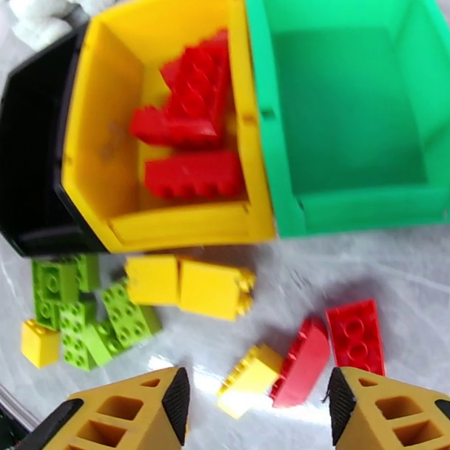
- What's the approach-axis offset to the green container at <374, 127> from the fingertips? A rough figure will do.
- Around 6 inches.
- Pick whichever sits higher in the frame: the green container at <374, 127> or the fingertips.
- The green container at <374, 127>.
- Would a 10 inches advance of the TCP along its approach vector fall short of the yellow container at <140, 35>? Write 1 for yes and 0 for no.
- 0
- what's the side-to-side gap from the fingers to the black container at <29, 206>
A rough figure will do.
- 9 inches left.
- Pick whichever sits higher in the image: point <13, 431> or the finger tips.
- The finger tips.
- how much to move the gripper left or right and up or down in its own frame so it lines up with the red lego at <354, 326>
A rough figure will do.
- 2 inches right; 2 inches down.
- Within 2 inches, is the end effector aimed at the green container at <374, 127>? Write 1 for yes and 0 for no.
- 0
